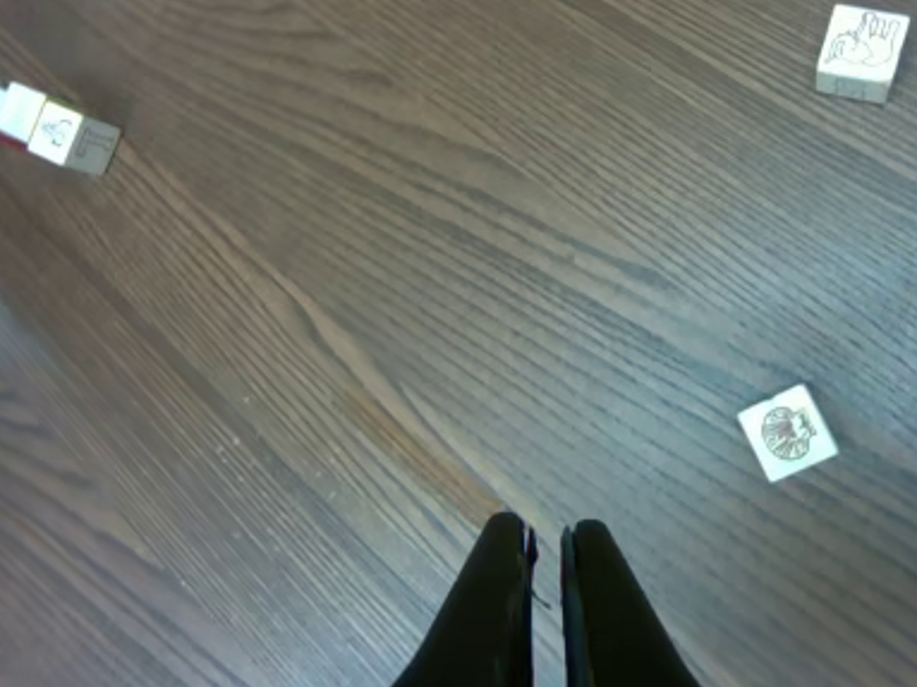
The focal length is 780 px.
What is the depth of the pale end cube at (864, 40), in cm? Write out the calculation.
Physical size ~ 3.5 cm
Edge pixels: (850, 96), (872, 10)
Apparent size = sqrt((872 - 850)**2 + (96 - 10)**2) = 89 px
Distance = focal length * physical size / apparent size = 780 * 3.5 / 89 = 30.7 cm
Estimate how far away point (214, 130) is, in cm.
44.1
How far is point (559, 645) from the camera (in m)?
0.346
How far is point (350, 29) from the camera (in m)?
0.424
